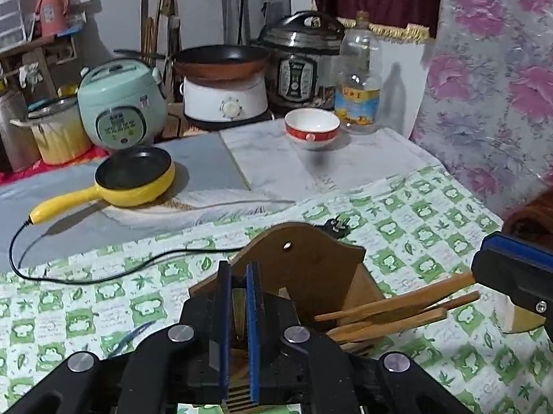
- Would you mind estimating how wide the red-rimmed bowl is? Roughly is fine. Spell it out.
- Four inches
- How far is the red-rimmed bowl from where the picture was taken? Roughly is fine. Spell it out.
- Twenty-six inches
